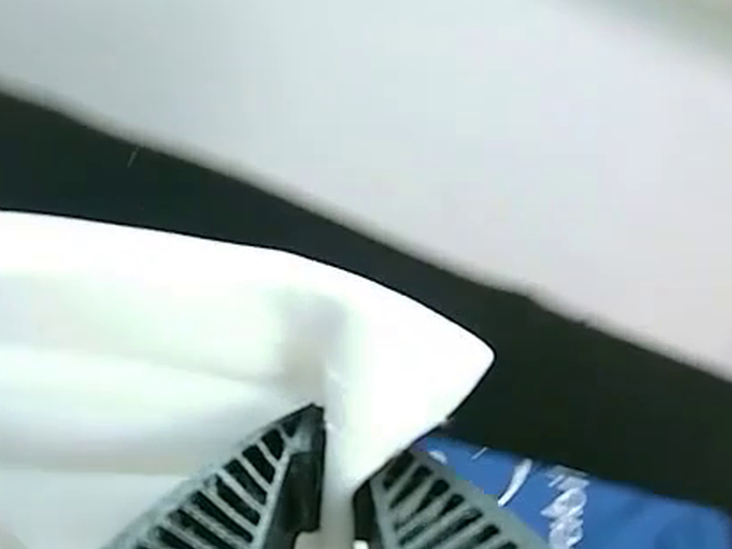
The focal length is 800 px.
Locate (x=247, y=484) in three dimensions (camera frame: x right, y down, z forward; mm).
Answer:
(-18, 32, 120)

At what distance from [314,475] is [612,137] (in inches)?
14.51

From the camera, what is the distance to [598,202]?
48.0 centimetres

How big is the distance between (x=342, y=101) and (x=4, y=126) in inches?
8.31

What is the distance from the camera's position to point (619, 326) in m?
0.539

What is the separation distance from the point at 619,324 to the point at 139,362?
440 mm

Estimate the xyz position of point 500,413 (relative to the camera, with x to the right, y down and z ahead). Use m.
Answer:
(0.083, 0.086, 0.485)

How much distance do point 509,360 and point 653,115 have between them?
17.4cm

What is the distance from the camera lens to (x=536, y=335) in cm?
53.3

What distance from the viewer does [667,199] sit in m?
0.463

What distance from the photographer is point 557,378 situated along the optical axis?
1.688 ft

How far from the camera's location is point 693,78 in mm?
414

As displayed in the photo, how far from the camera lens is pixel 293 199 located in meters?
0.542

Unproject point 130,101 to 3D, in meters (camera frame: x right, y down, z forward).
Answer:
(-0.153, -0.112, 0.533)

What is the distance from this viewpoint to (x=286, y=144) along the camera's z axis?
1.717ft

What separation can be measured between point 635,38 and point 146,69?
11.80 inches

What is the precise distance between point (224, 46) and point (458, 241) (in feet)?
0.626

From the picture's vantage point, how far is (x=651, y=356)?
0.550 metres
